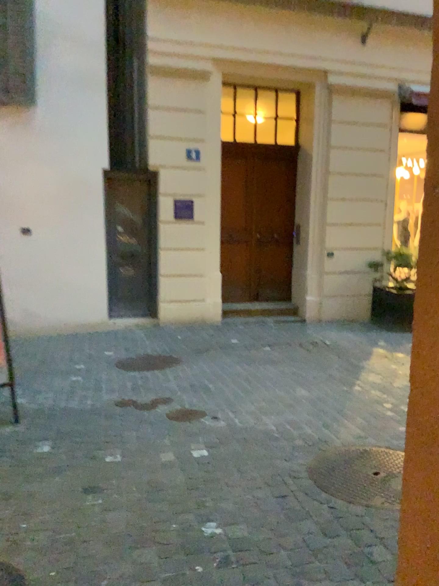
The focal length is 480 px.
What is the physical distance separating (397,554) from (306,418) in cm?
240

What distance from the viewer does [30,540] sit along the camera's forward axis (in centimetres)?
203

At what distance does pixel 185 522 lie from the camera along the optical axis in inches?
84.3

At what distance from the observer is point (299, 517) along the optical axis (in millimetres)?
2170

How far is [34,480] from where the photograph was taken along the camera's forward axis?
2553mm

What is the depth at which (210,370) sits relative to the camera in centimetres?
461

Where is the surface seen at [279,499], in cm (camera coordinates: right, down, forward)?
(29, 102, 233)

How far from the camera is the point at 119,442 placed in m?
3.03

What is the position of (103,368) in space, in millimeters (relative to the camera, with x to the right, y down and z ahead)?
(-1137, 805, 4766)

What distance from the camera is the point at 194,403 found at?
147 inches

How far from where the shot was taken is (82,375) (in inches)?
179

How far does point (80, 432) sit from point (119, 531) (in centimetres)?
121

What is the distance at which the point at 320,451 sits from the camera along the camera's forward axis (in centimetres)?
285

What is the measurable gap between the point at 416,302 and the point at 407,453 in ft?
1.02

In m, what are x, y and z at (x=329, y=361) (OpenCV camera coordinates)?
(1.13, 0.76, 4.94)

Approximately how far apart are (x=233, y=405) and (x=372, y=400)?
1070mm

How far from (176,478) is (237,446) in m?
0.52
